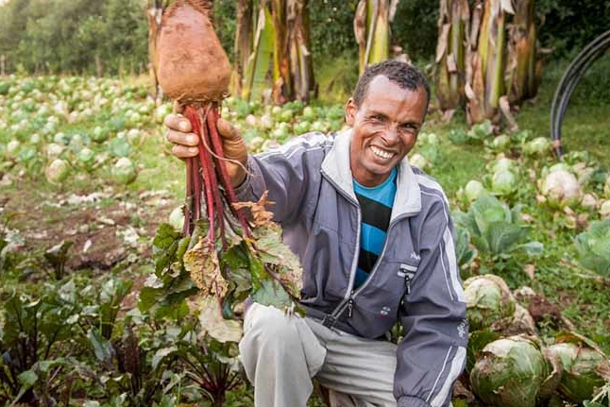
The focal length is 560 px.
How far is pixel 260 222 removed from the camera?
1.35 meters

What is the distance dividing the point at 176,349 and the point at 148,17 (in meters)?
6.68

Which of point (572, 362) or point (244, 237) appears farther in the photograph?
point (572, 362)

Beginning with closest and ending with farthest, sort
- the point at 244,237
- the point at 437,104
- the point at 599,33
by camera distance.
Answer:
the point at 244,237
the point at 437,104
the point at 599,33

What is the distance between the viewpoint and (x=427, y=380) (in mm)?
1655

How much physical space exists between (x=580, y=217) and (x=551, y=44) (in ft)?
23.8

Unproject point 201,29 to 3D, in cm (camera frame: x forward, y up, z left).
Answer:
(123, 38, 22)

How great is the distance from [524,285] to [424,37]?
9.39 m

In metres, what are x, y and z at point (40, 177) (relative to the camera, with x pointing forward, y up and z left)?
(5.30, 0.25, 2.48)

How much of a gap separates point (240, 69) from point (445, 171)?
4813mm

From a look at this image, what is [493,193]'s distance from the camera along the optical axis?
362cm

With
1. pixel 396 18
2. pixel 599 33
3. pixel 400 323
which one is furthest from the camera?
pixel 396 18

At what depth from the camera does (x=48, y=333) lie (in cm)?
211

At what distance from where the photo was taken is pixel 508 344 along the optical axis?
6.13 feet

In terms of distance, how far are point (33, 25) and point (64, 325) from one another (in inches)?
1177

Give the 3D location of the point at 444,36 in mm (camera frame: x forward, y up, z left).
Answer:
(6343, 1874, -1562)

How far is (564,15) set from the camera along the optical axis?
8.69 m

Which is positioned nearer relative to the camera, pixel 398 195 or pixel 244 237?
pixel 244 237

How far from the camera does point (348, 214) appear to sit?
1798 mm

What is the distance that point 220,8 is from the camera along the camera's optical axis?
568 inches

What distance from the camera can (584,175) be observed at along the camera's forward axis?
3.86 m

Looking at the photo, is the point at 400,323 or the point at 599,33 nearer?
the point at 400,323

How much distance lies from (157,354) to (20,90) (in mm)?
10523
